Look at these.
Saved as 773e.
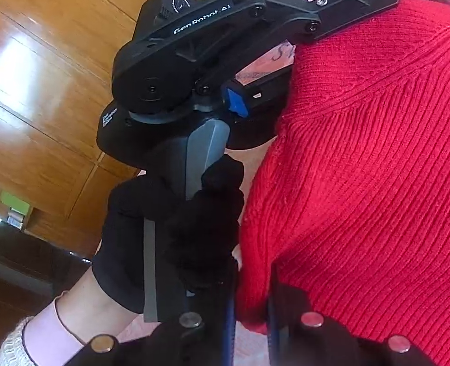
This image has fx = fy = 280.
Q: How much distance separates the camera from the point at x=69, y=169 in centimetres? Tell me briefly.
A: The depth at the point at x=69, y=169 is 141.6cm.
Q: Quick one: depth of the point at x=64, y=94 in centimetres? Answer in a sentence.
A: The range from the camera to the point at x=64, y=94 is 127.7cm.
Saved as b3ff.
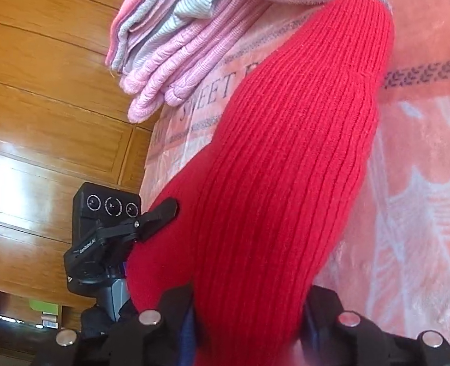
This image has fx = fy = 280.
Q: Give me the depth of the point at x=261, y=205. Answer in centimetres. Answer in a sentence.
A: The image puts the point at x=261, y=205 at a depth of 8.8cm.
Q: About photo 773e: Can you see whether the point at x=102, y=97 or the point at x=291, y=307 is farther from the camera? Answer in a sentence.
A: Given the point at x=102, y=97 and the point at x=291, y=307, the farther one from the lens is the point at x=102, y=97.
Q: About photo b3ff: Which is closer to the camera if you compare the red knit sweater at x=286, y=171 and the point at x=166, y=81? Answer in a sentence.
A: Between the red knit sweater at x=286, y=171 and the point at x=166, y=81, the lens is nearest to the red knit sweater at x=286, y=171.
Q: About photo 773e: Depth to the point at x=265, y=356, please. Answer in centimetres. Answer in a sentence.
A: The estimated depth of the point at x=265, y=356 from the camera is 21.6cm.
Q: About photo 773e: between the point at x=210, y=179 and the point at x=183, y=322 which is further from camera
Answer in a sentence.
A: Between the point at x=210, y=179 and the point at x=183, y=322, the object deeper in the scene is the point at x=210, y=179.
